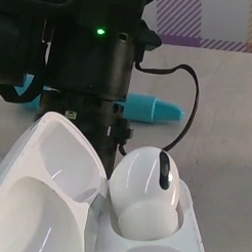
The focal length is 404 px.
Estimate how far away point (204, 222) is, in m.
0.368
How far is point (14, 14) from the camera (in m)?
0.233
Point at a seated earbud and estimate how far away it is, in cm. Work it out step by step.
Pixel: (142, 192)
Edges: (110, 193), (179, 193)
Size in the image = 179 - 110 = 69 px
Real size: about 1.4 cm
Depth = focal length * real size / size in the image = 404 * 1.4 / 69 = 8.2 cm
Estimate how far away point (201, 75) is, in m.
0.613
